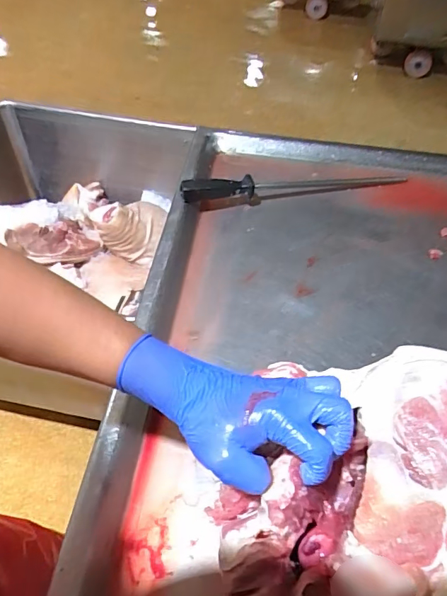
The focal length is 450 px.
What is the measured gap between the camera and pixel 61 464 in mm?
1254

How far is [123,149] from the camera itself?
4.049 ft

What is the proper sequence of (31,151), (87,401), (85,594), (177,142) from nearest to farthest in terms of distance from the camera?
(85,594), (87,401), (177,142), (31,151)

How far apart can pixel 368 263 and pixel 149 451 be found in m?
0.414

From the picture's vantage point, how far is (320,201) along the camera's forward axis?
0.778m

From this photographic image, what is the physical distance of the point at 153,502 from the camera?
468 millimetres

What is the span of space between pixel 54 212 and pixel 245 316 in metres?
0.797

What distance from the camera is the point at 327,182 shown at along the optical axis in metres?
0.797

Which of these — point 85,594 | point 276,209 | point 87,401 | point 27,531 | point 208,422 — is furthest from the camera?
point 87,401

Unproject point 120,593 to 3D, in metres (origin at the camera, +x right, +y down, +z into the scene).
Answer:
(-0.095, 0.274, 0.420)

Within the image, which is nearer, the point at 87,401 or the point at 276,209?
the point at 276,209

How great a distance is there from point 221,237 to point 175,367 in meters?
0.373

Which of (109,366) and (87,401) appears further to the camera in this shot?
(87,401)

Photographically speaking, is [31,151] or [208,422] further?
[31,151]

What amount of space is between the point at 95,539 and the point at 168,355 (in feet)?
0.709

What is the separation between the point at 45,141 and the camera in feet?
4.167

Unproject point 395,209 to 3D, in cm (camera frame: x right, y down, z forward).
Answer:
(28.9, -14.9, 76.4)

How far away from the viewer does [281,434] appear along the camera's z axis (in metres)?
0.326

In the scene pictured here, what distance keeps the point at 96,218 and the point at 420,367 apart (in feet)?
3.459

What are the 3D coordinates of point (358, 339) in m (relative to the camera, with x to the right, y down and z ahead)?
(0.179, 0.055, 0.602)

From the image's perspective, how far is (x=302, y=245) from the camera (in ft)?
2.291

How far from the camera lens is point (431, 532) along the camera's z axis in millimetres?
300

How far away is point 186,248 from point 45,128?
2.650ft
